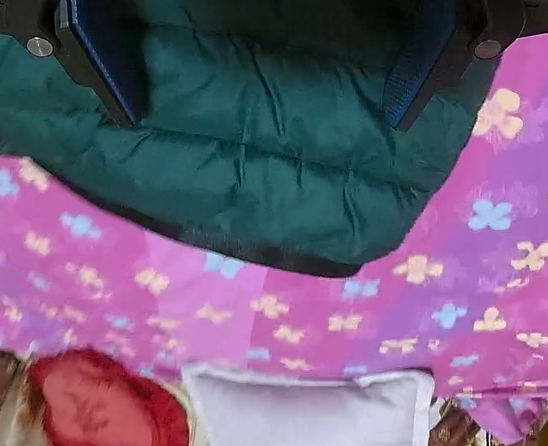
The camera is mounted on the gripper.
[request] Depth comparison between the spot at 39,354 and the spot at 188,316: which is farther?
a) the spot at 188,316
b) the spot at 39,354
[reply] b
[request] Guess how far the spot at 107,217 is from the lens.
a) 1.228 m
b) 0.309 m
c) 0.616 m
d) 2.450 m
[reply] b
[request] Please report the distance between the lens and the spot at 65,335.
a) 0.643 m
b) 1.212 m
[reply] a
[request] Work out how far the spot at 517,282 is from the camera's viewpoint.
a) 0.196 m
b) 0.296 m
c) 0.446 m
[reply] b
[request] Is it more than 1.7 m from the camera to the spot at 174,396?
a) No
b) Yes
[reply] a
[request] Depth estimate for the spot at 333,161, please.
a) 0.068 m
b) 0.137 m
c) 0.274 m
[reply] b
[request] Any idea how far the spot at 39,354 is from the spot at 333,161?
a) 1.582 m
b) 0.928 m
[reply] b
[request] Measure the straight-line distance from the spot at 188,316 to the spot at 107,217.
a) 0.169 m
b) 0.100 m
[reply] a
